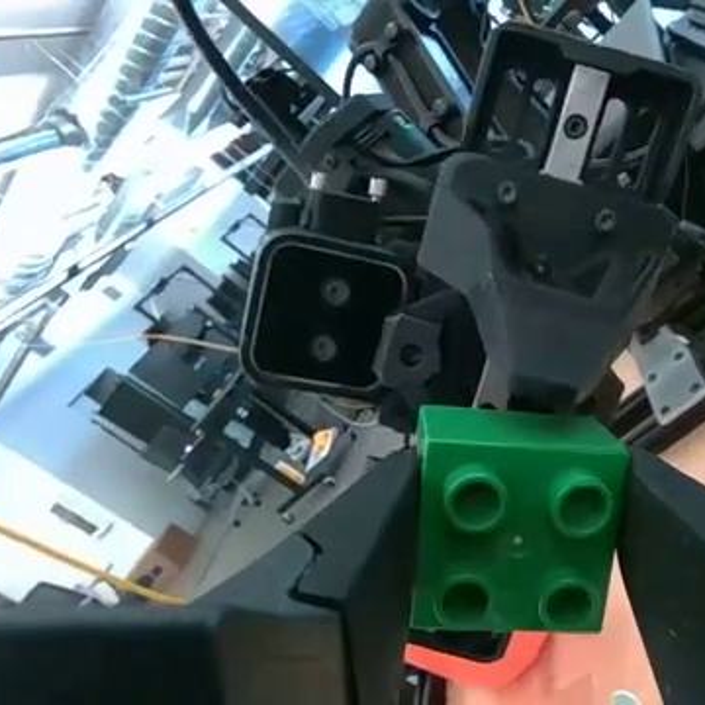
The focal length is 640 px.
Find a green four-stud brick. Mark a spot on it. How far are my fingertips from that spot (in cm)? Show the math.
Where the fingertips would meet: pixel (508, 470), depth ≈ 11.0 cm
Green four-stud brick: pixel (517, 523), depth ≈ 9.4 cm
Ahead = object depth - fingertip depth = 9.4 - 11.0 = -1.6 cm
Right of the fingertips ≈ 0.0 cm
Down from the fingertips ≈ 0.5 cm
Straight-line distance = √(ahead² + right² + down²) = √((-1.6)² + 0.0² + 0.5²) = 1.7 cm
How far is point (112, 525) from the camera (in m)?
5.17
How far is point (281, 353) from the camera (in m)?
0.20
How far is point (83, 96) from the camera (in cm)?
406.7
